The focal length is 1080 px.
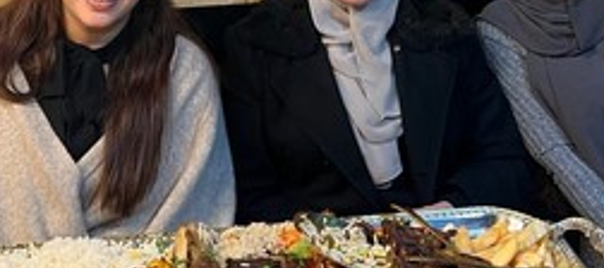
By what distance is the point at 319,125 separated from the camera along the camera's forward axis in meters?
2.64

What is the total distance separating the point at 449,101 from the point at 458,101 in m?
0.06

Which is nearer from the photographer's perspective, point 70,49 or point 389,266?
point 389,266

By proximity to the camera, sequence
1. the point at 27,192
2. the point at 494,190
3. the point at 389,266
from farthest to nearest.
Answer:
the point at 494,190 > the point at 27,192 > the point at 389,266

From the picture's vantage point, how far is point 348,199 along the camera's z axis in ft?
8.77

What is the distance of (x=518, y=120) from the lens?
2.80 meters

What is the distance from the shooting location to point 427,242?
1614 millimetres

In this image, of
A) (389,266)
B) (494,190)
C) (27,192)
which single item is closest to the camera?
(389,266)

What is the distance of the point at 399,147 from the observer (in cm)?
271

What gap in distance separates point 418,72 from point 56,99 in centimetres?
91

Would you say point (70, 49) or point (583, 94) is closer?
point (70, 49)

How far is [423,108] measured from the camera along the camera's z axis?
8.76ft

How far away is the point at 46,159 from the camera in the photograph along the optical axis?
7.17 ft

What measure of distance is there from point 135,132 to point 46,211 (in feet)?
0.81

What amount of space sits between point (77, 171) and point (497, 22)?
48.3 inches

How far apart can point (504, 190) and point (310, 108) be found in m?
0.52

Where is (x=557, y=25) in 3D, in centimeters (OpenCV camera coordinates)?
(66, -28, 282)

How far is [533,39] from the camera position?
2813 mm

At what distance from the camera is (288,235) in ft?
5.56

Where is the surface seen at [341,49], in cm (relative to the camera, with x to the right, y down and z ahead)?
(10, -21, 268)

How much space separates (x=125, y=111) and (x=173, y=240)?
2.07ft

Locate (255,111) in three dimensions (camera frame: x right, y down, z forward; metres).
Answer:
(-0.12, -0.06, 2.67)

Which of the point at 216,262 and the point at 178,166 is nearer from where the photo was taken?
the point at 216,262
